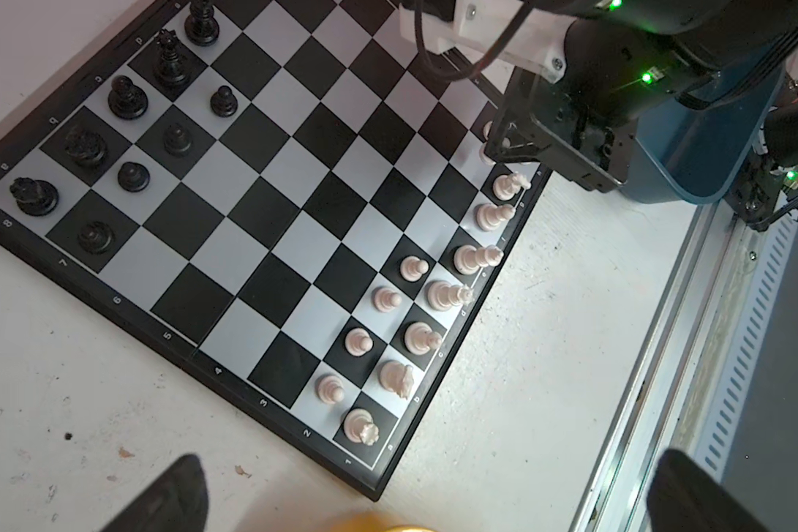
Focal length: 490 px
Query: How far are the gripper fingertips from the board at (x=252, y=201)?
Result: ~24.1 cm
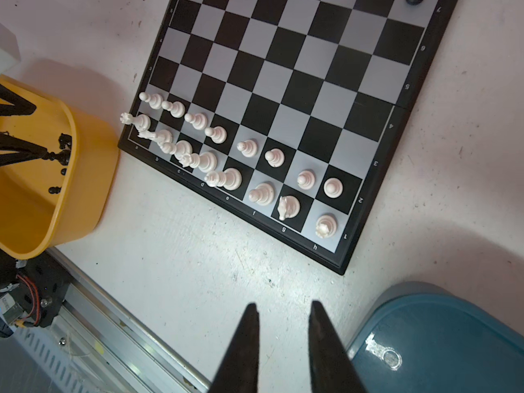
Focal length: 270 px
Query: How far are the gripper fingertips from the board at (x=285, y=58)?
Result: ~22.0 cm
